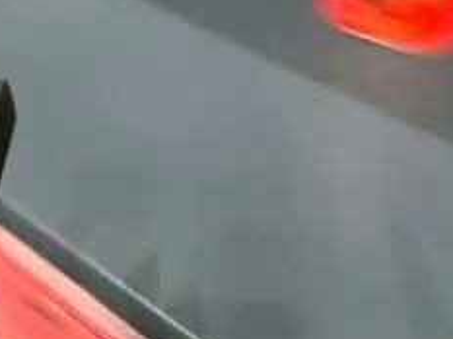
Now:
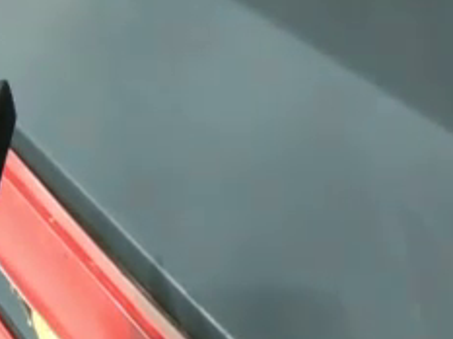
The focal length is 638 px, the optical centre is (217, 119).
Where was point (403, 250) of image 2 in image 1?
[176, 128]
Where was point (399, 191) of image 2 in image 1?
[176, 85]
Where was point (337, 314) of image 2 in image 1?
[117, 180]
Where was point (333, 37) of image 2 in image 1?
out of view
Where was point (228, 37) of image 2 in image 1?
out of view
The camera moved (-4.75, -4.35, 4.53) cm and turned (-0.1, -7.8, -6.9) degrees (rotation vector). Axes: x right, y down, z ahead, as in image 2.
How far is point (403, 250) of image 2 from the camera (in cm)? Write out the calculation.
In image 1: (176, 128)
Lens distortion: small
Corrected for the turn = (176, 128) rotated by (0.1, 7.8, 6.9) degrees = (262, 127)
Disparity in x = 262 - 403 = -141 px
Pixels from centre = 262 - 217 = 45 px
Depth = (focal length * move right - pixels from centre * move ahead) / disparity = (638 * (-4.75) - 45 * 4.53) / (-141) = (-3030.5 - 203.85) / (-141) = -3234.35 / (-141) = 22.9 cm
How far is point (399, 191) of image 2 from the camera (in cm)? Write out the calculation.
In image 1: (176, 85)
Lens distortion: small
Corrected for the turn = (176, 85) rotated by (0.1, 7.8, 6.9) degrees = (267, 84)
Disparity in x = 267 - 399 = -132 px
Pixels from centre = 267 - 217 = 50 px
Depth = (focal length * move right - pixels from centre * move ahead) / disparity = (638 * (-4.75) - 50 * 4.53) / (-132) = (-3030.5 - 226.5) / (-132) = -3257 / (-132) = 24.7 cm
